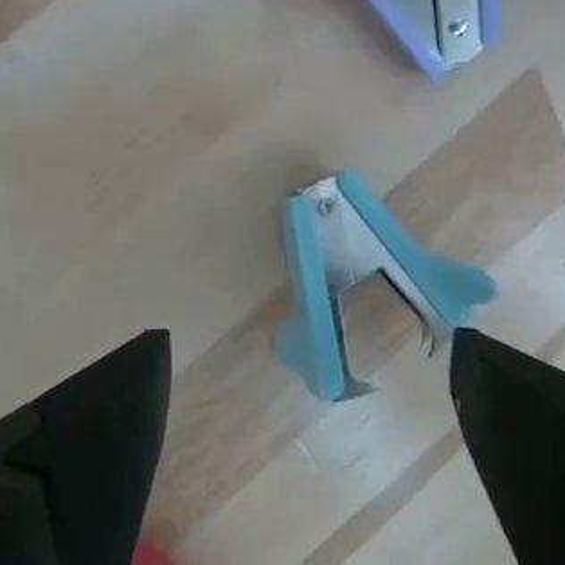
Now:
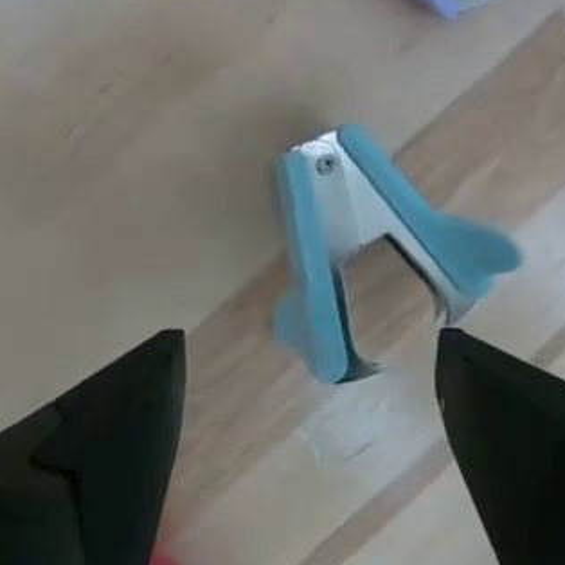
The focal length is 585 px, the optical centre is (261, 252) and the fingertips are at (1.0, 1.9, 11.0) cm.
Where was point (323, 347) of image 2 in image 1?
[322, 368]
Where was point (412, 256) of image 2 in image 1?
[402, 288]
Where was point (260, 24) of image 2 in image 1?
[268, 86]
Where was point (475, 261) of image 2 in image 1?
[456, 293]
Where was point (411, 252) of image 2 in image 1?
[400, 284]
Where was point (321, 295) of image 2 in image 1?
[321, 321]
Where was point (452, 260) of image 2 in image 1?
[436, 291]
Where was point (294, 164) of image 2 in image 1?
[298, 206]
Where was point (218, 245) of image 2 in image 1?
[224, 282]
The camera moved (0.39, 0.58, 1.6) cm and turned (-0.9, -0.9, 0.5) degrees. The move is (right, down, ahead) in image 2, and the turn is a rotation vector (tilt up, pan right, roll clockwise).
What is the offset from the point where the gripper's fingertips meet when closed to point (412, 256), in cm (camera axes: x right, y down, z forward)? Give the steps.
Same point in image 1: (402, 288)
Lens distortion: small
Without the rotation = (402, 288) rotated by (0.9, 0.9, -0.5) degrees = (412, 278)
Shift in y = 278 - 256 = 22 px
Pixels from centre = 278 - 252 = 26 px
Depth = (focal length × move down - pixels from centre × move ahead) / shift = (585 × 0.58 - 26 × 1.6) / 22 = (339.3 - 41.6) / 22 = 297.7 / 22 = 13.5 cm
Right of the camera = (x - centre x) × depth / focal length = (412 - 261) × 13.5 / 585 = 3.5 cm
Down from the camera = (y - centre y) × depth / focal length = (256 - 252) × 13.5 / 585 = 0.1 cm
From the fingertips = (right, down, depth) - fingertips = (3.5, 0.1, 13.5) - (1.0, 1.9, 11.0) = (2.5, -1.8, 2.5) cm
Would closing now pinch that exact spot? no
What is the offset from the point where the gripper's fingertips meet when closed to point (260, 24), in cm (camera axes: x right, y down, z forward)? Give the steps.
Same point in image 1: (268, 86)
Lens distortion: small
Without the rotation = (268, 86) rotated by (0.9, 0.9, -0.5) degrees = (276, 76)
Shift in y = 76 - 24 = 52 px
Pixels from centre = 76 - 252 = -176 px
Depth = (focal length × move down - pixels from centre × move ahead) / shift = (585 × 0.58 - (-176) × 1.6) / 52 = (339.3 - (-281.6)) / 52 = 620.9 / 52 = 11.9 cm
Right of the camera = (x - centre x) × depth / focal length = (260 - 261) × 11.9 / 585 = 0.0 cm
Down from the camera = (y - centre y) × depth / focal length = (24 - 252) × 11.9 / 585 = -4.6 cm
From the fingertips = (right, down, depth) - fingertips = (0.0, -4.6, 11.9) - (1.0, 1.9, 11.0) = (-1.0, -6.5, 0.9) cm
Would closing now pinch that exact spot? no
